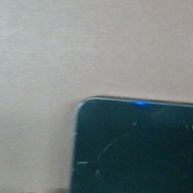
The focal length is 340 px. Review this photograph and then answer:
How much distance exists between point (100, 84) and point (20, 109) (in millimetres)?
40

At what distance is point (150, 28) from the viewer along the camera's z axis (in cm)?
16.3

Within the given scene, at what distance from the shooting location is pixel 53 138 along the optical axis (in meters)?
0.172

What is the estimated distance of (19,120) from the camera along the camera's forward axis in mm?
175

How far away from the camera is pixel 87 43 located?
16.9 cm

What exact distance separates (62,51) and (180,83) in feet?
0.193

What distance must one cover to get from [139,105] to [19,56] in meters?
0.063

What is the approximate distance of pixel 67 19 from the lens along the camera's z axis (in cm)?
17.0

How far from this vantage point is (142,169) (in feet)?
0.525

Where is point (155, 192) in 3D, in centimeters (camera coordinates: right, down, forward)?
(2.8, 4.5, 15.9)

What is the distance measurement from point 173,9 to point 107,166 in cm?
8.2

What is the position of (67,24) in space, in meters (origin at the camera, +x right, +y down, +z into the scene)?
(-0.013, -0.035, 0.170)

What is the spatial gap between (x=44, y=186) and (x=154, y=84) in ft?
0.235

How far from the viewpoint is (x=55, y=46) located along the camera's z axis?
171 millimetres

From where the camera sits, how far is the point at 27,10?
17.3cm

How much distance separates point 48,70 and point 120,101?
3.8 centimetres

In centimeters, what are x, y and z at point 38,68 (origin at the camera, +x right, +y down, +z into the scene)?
(-2.7, -1.4, 17.3)

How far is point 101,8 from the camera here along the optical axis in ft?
0.549
